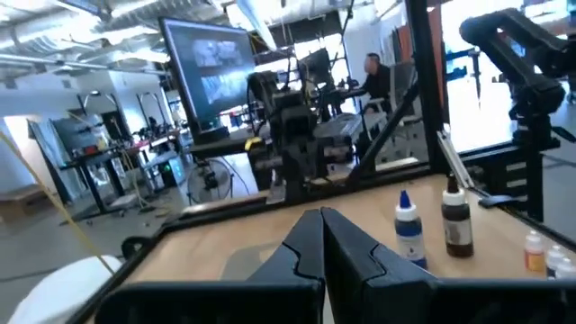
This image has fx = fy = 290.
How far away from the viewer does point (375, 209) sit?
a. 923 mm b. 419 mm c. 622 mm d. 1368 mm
c. 622 mm
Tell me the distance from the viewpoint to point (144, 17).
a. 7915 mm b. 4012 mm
b. 4012 mm
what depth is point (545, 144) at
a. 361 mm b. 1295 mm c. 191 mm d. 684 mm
d. 684 mm
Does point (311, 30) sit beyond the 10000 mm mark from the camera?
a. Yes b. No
b. No
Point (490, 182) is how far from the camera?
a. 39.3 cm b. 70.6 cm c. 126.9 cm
b. 70.6 cm
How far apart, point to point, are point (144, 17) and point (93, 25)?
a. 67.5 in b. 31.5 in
b. 31.5 in
